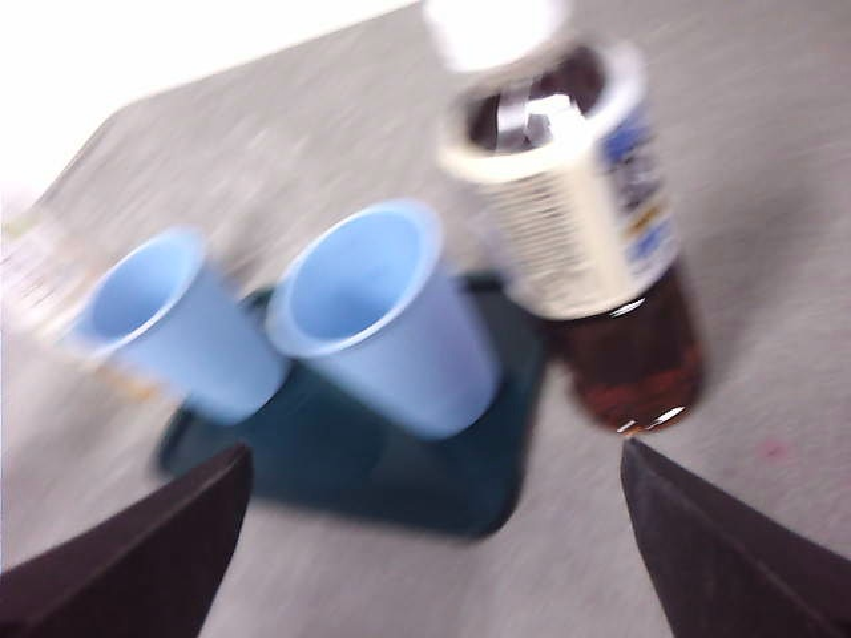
The arm's lateral step to align the jaws with the dark tea bottle at (572, 226) is 40 mm to the right.
Along the tool axis, the dark tea bottle at (572, 226) sits beyond the tool tip by 75 mm.
